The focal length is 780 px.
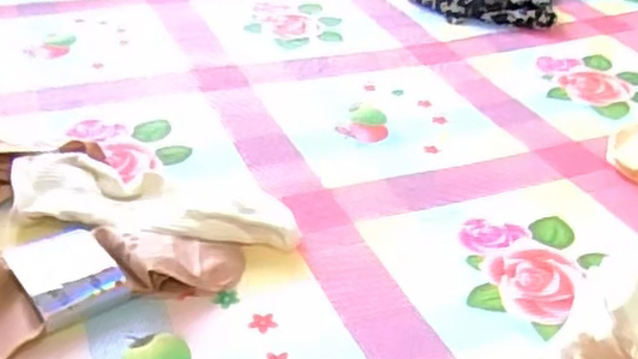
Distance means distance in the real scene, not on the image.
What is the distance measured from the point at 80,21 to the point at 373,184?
446 millimetres

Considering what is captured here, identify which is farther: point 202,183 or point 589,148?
point 589,148

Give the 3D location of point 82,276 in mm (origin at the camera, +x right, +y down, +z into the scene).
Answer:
(-146, 60, 492)

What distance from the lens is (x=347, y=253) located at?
1.788 ft

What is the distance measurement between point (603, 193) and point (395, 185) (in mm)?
170

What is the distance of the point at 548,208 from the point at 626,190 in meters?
0.076

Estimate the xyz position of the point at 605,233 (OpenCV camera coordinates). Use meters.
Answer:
(0.211, 0.040, 0.565)

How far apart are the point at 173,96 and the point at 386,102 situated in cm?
20.4

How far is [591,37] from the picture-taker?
872 mm

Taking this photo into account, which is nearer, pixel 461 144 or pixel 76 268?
pixel 76 268

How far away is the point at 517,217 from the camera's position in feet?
1.931

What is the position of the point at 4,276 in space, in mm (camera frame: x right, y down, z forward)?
(-191, 59, 487)

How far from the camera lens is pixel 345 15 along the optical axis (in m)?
0.940

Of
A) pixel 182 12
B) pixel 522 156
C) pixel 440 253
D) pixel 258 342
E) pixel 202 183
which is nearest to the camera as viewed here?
pixel 258 342

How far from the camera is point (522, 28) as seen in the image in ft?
2.982

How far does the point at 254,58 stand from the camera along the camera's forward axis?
833 millimetres

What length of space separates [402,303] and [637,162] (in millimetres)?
261

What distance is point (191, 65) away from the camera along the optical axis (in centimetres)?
80.2

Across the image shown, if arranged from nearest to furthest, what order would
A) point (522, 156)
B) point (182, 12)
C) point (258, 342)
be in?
point (258, 342), point (522, 156), point (182, 12)

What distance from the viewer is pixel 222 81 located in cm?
78.0

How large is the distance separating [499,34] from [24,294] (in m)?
0.612

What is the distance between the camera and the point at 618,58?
0.840m

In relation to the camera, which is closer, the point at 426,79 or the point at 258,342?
the point at 258,342
